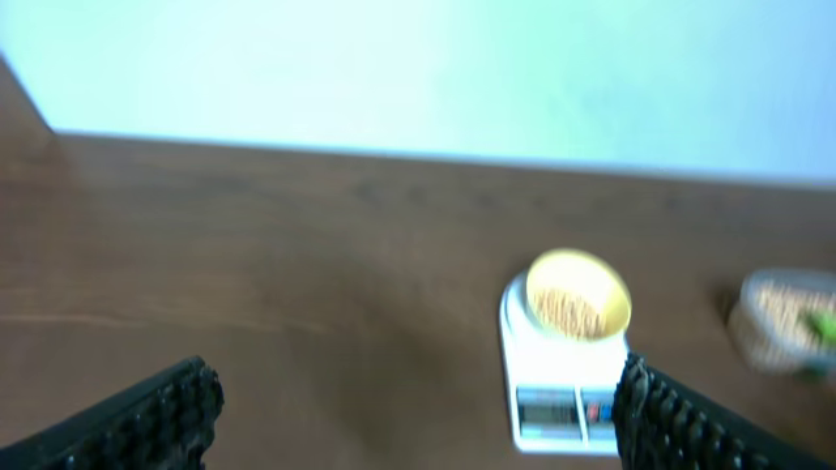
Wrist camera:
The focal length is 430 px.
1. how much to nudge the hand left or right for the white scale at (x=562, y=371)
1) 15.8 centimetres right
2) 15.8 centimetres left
1
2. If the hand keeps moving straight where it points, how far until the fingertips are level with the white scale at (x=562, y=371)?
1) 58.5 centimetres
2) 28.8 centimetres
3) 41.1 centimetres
2
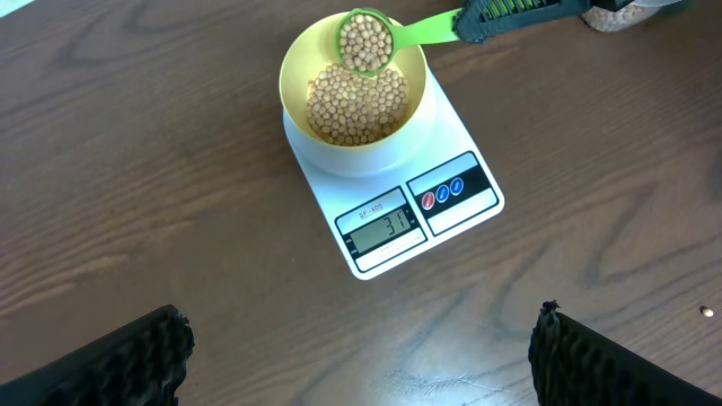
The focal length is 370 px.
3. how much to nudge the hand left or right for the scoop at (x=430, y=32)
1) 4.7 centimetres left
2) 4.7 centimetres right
2
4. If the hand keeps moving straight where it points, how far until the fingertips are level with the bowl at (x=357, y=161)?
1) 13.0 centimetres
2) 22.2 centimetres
2
